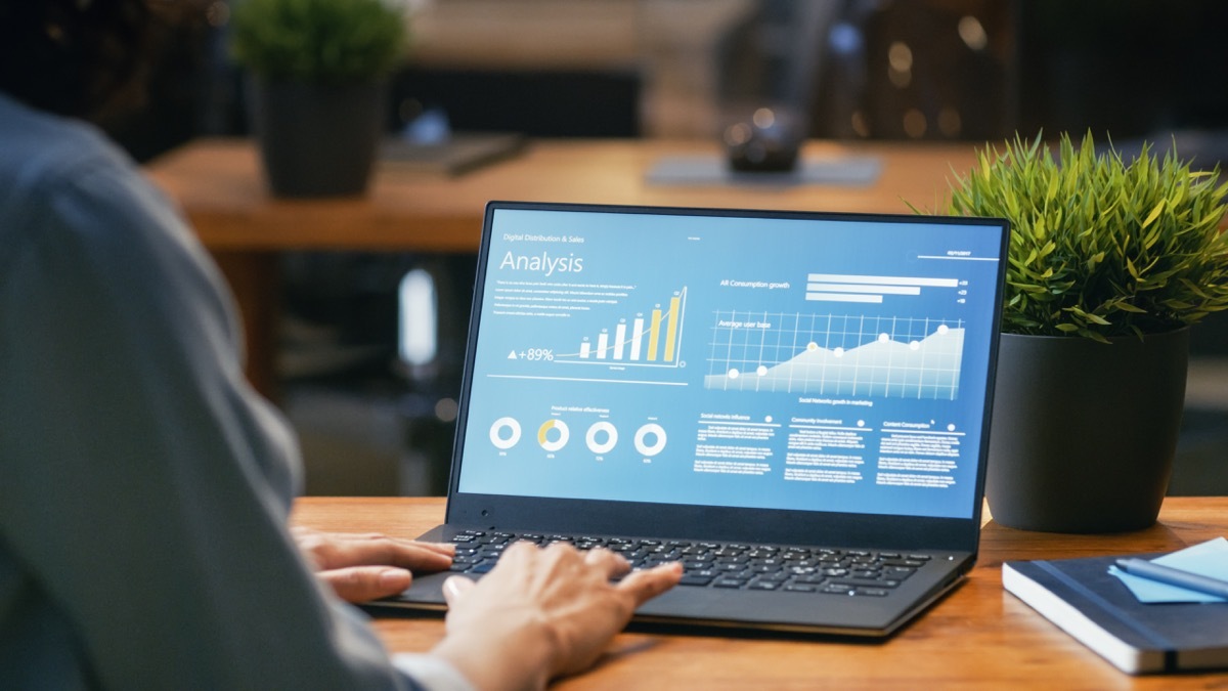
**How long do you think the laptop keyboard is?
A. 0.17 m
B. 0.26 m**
B

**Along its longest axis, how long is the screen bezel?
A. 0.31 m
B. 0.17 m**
A

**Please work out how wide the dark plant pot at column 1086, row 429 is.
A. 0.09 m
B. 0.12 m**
B

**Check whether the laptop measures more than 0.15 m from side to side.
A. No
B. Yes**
B

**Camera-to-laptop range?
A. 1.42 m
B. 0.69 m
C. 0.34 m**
A

